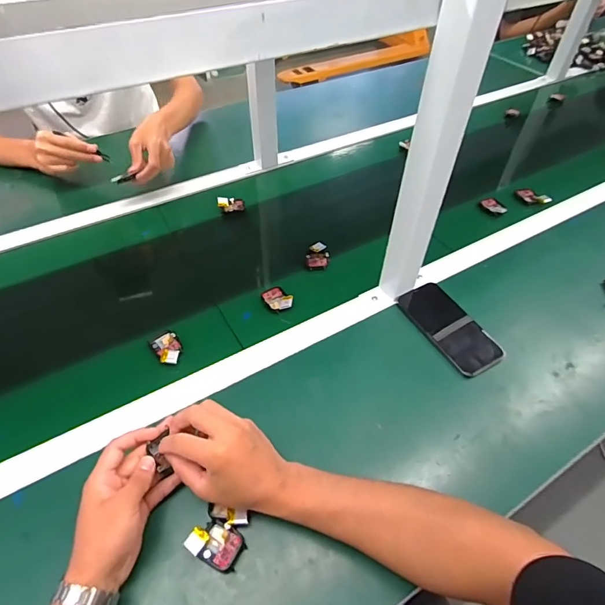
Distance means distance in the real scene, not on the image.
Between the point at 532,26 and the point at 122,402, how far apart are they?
1669 millimetres

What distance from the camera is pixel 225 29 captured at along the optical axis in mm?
292

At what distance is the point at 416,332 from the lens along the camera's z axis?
579 millimetres

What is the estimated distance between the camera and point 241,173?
0.849 meters

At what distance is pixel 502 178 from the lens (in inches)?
53.80

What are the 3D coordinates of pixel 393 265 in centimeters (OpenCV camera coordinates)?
(13.0, -5.3, 58.4)

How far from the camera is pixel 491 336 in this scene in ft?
1.931

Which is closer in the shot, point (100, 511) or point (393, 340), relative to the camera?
point (100, 511)

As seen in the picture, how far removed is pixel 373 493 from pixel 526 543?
131 mm

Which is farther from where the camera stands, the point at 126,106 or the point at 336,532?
the point at 126,106

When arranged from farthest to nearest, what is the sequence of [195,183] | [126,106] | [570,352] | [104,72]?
[126,106], [195,183], [570,352], [104,72]

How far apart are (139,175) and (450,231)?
0.587 metres

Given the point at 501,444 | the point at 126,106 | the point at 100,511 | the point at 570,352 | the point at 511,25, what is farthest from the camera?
the point at 511,25

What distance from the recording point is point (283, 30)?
1.043 feet

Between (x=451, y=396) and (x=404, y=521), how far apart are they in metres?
0.199

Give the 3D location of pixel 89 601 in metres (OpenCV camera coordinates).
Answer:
(-0.177, 0.249, 0.340)

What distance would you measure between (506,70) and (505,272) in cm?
97.4

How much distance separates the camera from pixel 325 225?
3.262ft

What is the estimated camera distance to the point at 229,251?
4.405ft

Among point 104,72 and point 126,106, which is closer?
point 104,72

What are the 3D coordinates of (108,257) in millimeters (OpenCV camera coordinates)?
(-536, -124, 1126)

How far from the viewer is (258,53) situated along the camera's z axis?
0.317 metres

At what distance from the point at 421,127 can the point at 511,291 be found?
33.0cm
